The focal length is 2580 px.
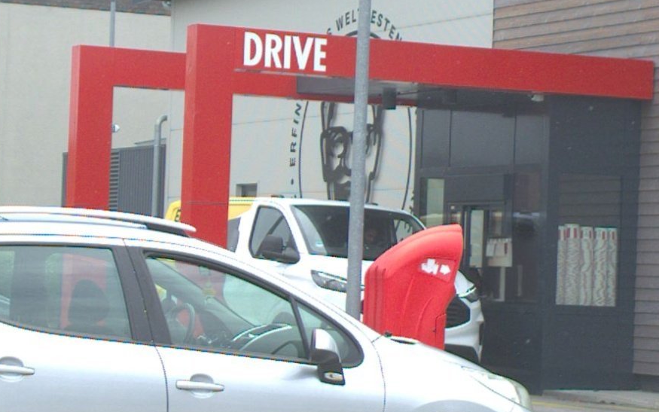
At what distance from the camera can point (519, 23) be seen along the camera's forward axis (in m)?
30.1

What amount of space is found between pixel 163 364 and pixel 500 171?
17346 millimetres

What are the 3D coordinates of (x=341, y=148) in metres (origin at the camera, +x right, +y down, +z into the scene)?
(0.16, -0.75, 34.31)

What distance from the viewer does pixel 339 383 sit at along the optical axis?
454 inches

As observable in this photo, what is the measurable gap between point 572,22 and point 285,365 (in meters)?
17.9

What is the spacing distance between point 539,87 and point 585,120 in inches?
33.4

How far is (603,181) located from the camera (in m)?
28.3

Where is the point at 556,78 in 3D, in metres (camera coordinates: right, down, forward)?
(2.30, -1.28, 26.31)

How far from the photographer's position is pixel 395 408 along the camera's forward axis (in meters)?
11.6

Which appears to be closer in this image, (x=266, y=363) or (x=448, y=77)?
(x=266, y=363)

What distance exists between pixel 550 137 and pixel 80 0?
24.2 meters

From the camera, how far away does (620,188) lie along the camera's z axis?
27.7 metres

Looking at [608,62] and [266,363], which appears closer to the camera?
[266,363]

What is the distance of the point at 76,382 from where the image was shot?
35.8 feet

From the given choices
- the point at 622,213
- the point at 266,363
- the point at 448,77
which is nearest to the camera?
the point at 266,363

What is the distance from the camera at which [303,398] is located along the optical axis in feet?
37.4

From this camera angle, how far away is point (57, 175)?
4971 centimetres

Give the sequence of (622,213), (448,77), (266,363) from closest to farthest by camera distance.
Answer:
(266,363) → (448,77) → (622,213)

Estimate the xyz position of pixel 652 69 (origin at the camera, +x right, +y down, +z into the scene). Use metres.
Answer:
(3.33, -1.39, 26.82)

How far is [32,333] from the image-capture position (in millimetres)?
10834

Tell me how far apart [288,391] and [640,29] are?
16827mm

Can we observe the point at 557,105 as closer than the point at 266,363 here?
No

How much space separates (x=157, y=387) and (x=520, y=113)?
1696 centimetres
